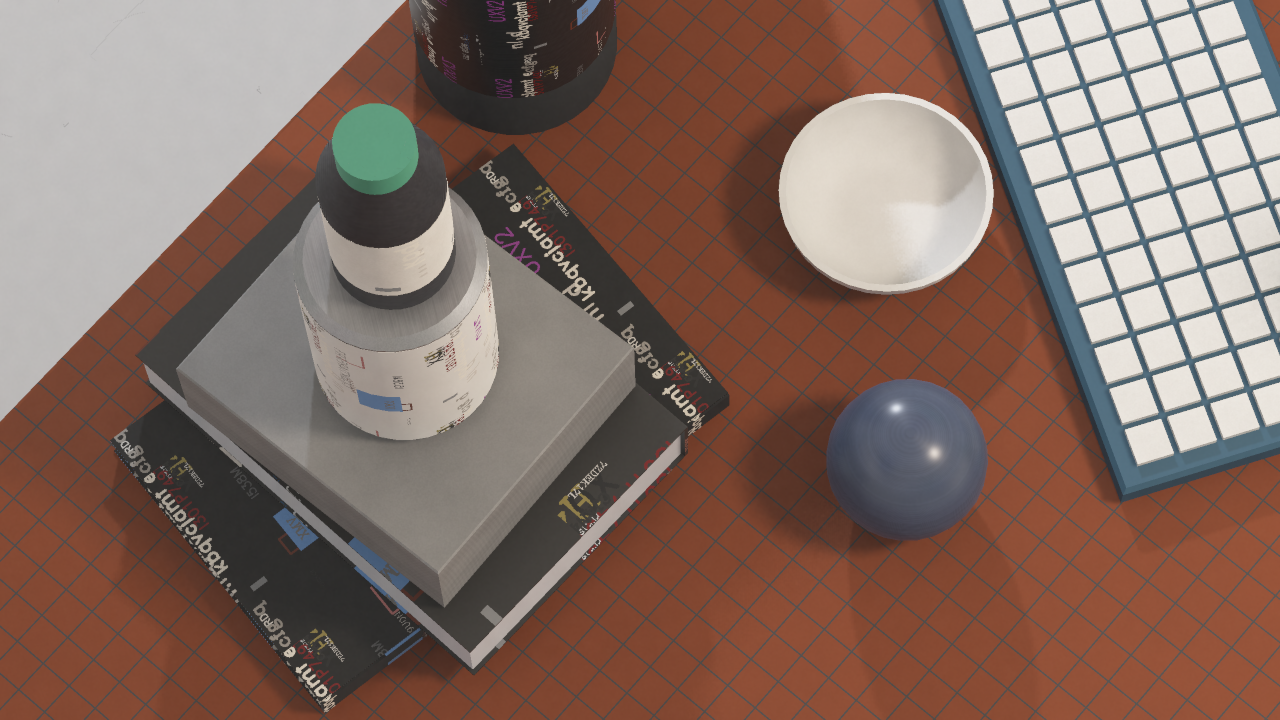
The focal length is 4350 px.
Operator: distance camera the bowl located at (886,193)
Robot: 1.87 meters from the camera.
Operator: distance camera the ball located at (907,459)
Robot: 1.77 meters from the camera.
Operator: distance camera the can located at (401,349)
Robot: 1.64 meters from the camera.
